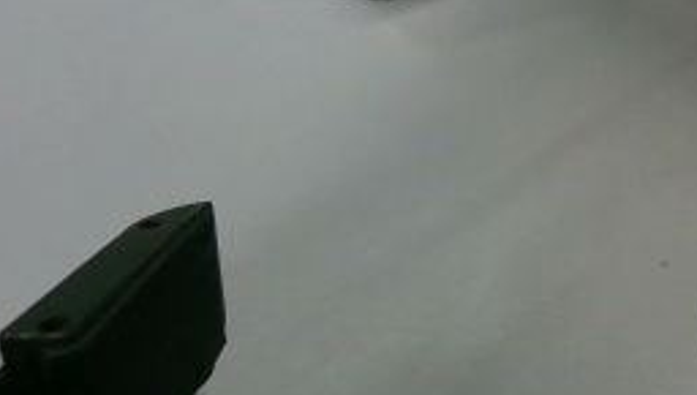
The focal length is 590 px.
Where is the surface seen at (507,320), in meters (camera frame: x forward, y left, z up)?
(0.162, -0.045, -0.034)

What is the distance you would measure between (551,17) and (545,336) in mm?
132

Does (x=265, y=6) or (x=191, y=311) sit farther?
(x=265, y=6)

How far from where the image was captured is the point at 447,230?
0.591 ft

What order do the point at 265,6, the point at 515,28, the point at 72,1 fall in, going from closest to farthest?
the point at 515,28, the point at 265,6, the point at 72,1

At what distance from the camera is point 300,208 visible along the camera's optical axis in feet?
0.635

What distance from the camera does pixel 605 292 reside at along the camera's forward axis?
161mm

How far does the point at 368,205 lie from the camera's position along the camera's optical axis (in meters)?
0.190

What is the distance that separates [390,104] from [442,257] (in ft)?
0.212

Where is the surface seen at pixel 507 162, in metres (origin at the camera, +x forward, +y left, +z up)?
(0.191, -0.053, 0.012)

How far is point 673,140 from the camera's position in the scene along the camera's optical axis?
185 millimetres

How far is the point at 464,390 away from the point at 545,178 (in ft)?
0.240

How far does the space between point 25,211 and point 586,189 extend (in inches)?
7.27

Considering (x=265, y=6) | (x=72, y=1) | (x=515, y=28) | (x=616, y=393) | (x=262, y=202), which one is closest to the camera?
(x=616, y=393)

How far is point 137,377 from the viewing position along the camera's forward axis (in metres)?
0.075

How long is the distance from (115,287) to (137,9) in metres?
0.221

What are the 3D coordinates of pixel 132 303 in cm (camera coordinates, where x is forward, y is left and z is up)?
(7.4, 2.5, -1.3)

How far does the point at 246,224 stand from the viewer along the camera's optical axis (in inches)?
7.61

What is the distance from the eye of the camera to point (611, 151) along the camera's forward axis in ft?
0.614

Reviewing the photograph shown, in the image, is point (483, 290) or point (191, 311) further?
point (483, 290)

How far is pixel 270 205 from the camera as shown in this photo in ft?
0.643

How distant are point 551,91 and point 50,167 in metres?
0.179

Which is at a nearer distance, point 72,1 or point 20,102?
point 20,102
